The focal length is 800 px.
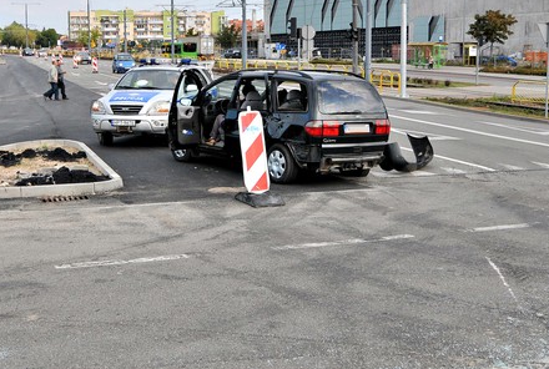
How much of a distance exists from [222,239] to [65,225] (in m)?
1.97

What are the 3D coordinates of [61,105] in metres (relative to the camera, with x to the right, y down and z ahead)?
(-8.53, -3.18, 31.85)

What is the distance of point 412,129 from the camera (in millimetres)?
22134

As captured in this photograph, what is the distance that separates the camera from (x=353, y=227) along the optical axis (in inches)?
360

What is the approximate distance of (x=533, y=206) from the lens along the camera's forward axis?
10.7 m

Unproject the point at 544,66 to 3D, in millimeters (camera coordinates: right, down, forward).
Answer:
(19350, -8469, 58056)

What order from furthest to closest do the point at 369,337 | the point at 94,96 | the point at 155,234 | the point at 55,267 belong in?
the point at 94,96, the point at 155,234, the point at 55,267, the point at 369,337

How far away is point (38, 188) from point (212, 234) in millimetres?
3494

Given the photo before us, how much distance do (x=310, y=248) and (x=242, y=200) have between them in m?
2.78

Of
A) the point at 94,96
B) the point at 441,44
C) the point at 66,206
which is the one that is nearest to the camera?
the point at 66,206

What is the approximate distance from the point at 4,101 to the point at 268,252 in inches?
1195

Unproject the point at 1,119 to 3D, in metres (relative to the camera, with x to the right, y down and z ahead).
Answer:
(-8.88, -2.13, 25.83)

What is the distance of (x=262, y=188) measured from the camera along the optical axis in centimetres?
1065

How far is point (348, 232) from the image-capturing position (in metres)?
8.86

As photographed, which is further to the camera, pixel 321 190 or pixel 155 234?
pixel 321 190

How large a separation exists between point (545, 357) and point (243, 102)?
8.35 meters

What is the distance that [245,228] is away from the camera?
898 cm

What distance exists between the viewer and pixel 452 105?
30559 mm

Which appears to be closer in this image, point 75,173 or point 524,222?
point 524,222

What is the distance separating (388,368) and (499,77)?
51936mm

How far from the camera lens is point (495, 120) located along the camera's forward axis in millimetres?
25558

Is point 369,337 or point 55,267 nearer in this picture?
point 369,337

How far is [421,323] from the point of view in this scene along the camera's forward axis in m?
5.66
